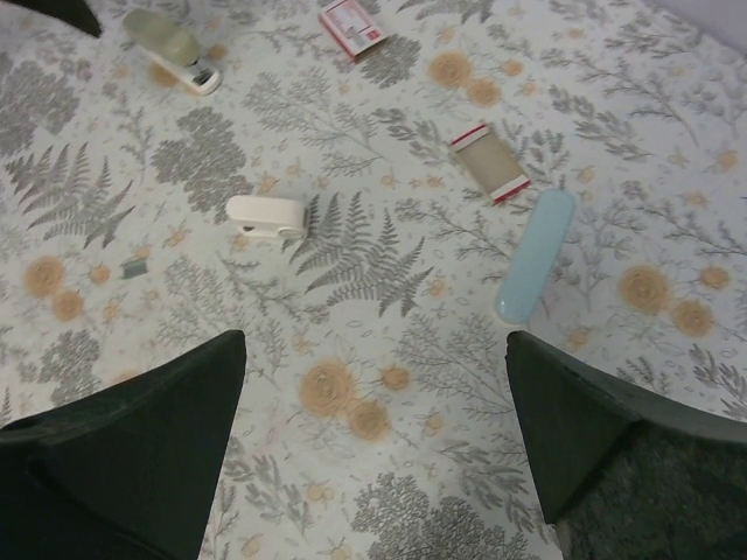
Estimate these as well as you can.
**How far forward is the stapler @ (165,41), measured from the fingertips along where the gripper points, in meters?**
Roughly 0.347 m.

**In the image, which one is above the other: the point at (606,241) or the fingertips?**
The point at (606,241).

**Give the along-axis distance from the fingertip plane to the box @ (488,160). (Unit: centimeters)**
Roughly 26.0 cm.

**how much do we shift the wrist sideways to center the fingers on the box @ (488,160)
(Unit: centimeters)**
9.7 cm right.

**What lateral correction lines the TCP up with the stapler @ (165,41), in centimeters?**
19.2 cm left.

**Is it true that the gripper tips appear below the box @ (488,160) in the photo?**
Yes.

